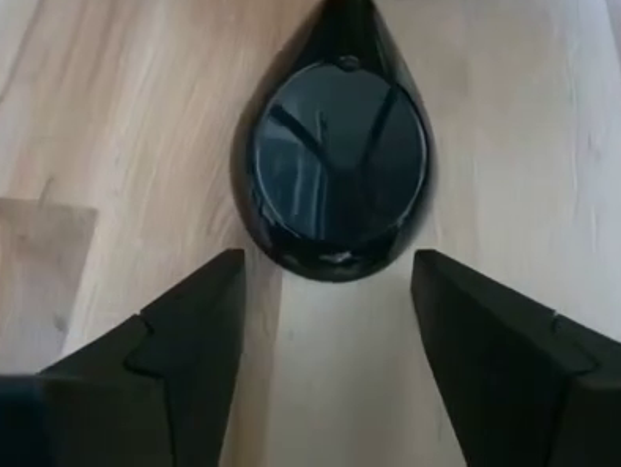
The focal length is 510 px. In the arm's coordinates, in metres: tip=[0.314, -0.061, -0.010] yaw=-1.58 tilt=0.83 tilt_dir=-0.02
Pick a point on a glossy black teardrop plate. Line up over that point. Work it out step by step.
Glossy black teardrop plate: pixel (333, 142)
Going straight down, the gripper lands at: (332, 277)
Offset right in the picture ≈ 0.000 m
Offset up in the picture ≈ 0.025 m
Picture right, in the arm's axes = (cos(yaw), sin(yaw)) = (cos(-1.58), sin(-1.58)) = (-0.009, -1.000)
Picture up, in the arm's axes = (-sin(yaw), cos(yaw)) = (1.000, -0.009)
Move = offset right × picture right + offset up × picture up = 0.000 × (-0.009, -1.000) + 0.025 × (1.000, -0.009) = (0.025, 0.000) m
Target = tip + move = (0.314, -0.061) + (0.025, 0.000) = (0.339, -0.061) m
Length of the move = √(0.025² + 0.000²) = 0.025 m
Already lined up (within 0.02 m)? 0.025 ≥ 0.02, so no
